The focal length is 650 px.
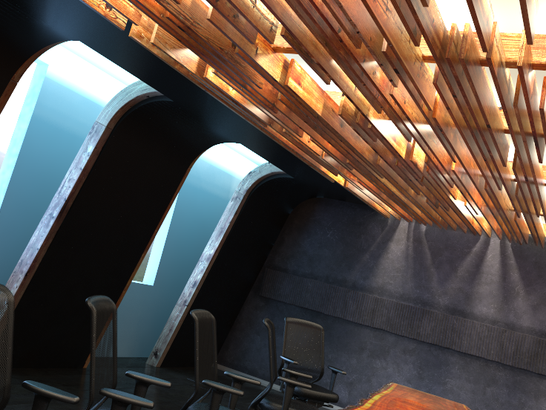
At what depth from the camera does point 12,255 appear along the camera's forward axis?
740cm

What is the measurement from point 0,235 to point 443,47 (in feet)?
18.0

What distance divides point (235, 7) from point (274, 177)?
244 inches

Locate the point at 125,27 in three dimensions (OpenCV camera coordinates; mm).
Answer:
(-1067, -1275, 4550)

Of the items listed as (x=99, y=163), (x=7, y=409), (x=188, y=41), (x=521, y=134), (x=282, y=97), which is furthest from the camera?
(x=99, y=163)

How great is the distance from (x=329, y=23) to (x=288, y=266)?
25.6 feet

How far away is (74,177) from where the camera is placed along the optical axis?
6655 millimetres

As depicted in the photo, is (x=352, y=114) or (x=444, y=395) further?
(x=444, y=395)

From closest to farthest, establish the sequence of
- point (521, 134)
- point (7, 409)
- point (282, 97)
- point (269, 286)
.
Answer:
point (521, 134) < point (282, 97) < point (7, 409) < point (269, 286)

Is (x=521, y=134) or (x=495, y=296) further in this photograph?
(x=495, y=296)

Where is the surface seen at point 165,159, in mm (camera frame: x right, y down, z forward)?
(-1274, -534, 7634)

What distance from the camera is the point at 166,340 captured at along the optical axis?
963 centimetres

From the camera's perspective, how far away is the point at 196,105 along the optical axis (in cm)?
640

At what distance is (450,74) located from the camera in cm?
380

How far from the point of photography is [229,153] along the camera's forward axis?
11345 millimetres

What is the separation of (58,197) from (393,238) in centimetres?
547

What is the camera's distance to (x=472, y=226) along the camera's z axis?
899cm

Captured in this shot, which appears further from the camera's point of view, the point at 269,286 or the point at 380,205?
the point at 269,286

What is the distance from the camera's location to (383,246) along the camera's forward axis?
33.9 ft

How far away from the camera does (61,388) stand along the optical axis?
6.83 meters

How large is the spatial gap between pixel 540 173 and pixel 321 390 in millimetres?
3360

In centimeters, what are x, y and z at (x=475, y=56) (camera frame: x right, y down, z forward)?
(114, -84, 367)

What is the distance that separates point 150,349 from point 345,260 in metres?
3.30
